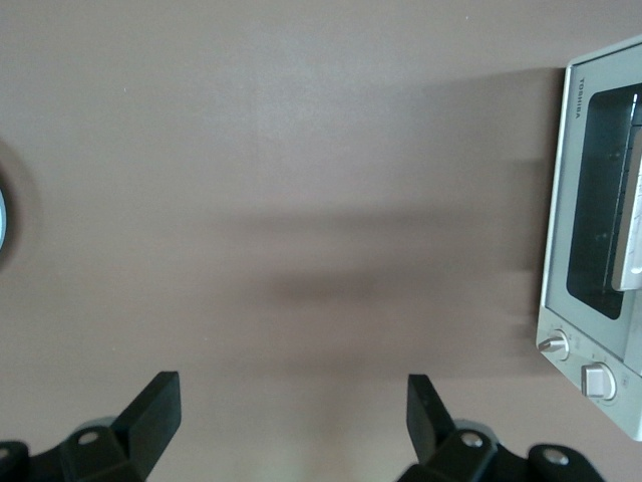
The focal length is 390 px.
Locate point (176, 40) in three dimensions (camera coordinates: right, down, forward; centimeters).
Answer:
(-17.8, -23.9, 45.6)

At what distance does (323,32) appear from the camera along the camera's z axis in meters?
0.456

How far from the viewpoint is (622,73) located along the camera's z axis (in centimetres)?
36.1

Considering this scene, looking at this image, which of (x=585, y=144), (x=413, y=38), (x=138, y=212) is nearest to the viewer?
(x=585, y=144)

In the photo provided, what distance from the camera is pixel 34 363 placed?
0.553m

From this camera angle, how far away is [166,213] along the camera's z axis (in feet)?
1.652

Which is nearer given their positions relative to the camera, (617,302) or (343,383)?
(617,302)

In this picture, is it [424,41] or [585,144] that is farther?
[424,41]

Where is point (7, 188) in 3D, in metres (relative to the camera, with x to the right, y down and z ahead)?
(-0.410, -0.069, 0.494)

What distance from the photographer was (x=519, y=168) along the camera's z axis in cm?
49.5

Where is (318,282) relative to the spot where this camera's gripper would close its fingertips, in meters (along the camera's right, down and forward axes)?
(0.000, 0.003, 0.373)

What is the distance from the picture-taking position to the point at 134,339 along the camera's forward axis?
0.546 meters

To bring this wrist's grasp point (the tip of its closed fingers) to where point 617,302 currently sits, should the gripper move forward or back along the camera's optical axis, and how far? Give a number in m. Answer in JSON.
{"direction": "forward", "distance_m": 0.227}

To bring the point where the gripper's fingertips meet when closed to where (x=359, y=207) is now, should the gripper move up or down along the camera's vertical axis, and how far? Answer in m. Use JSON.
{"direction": "up", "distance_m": 0.098}

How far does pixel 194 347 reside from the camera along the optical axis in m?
0.549

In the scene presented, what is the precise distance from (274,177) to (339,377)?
0.300 metres

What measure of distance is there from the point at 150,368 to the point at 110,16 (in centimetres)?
46.0

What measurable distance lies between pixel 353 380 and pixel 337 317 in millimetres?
102

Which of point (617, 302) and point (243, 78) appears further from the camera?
point (243, 78)

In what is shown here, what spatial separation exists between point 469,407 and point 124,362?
513mm

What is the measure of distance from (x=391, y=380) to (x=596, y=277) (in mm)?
297

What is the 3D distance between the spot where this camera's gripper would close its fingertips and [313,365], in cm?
42.2

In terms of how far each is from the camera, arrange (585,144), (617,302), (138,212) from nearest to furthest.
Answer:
1. (617,302)
2. (585,144)
3. (138,212)

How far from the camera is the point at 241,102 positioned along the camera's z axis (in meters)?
0.473

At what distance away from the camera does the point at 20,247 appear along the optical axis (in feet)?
1.682

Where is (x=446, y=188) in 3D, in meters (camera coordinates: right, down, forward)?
(0.157, -0.069, 0.500)

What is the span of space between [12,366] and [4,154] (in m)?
0.302
